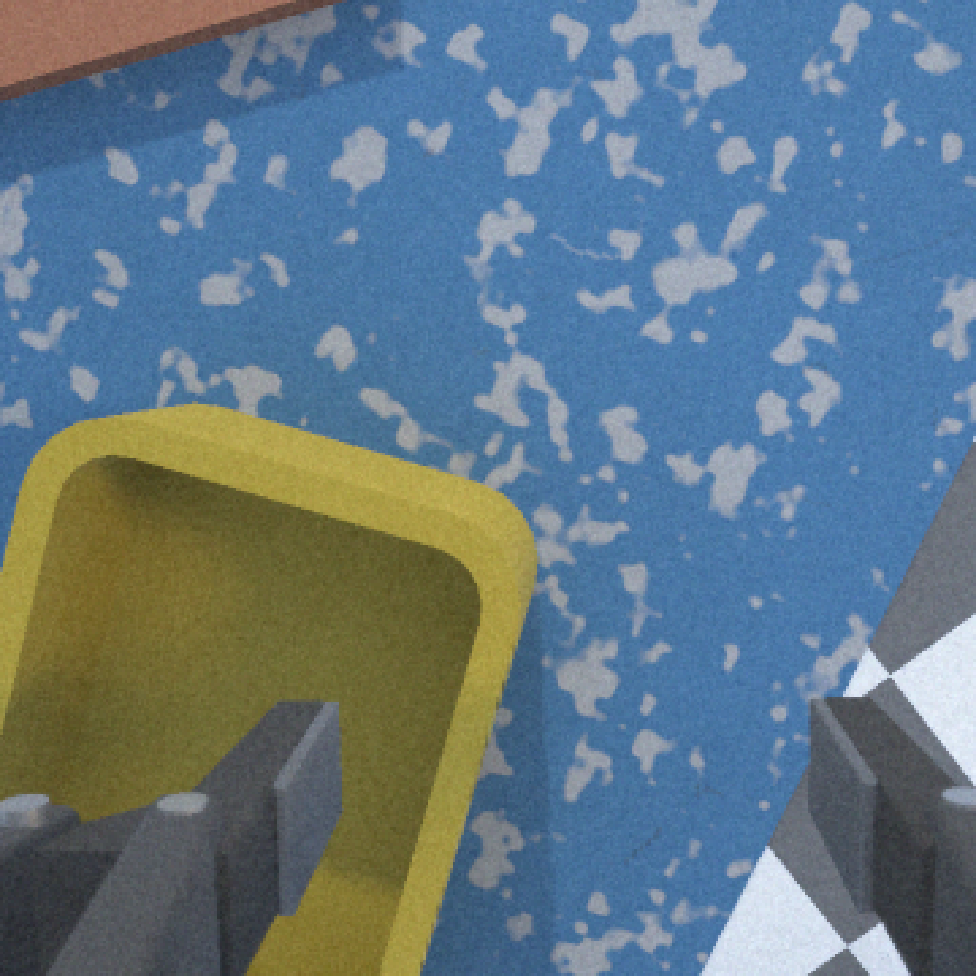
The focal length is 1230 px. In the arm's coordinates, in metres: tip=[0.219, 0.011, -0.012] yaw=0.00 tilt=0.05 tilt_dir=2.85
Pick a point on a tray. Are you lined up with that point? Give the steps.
Tray: pixel (239, 624)
Spot straight below the gripper: (587, 653)
Offset right in the image ≈ -0.059 m
Offset up in the image ≈ 0.006 m
Image right, in the arm's axes = (cos(yaw), sin(yaw)) = (cos(0.00), sin(0.00)) = (1.000, 0.000)
Image up, in the arm's axes = (-sin(yaw), cos(yaw)) = (0.000, 1.000)
Move = offset right × image right + offset up × image up = -0.059 × (1.000, 0.000) + 0.006 × (0.000, 1.000) = (-0.059, 0.006) m
New position = tip + move = (0.219, 0.011) + (-0.059, 0.006) = (0.160, 0.017) m
Distance to move = √((-0.059)² + 0.006²) = 0.059 m
Lined up (within 0.02 m)? 0.059 ≥ 0.02, so no
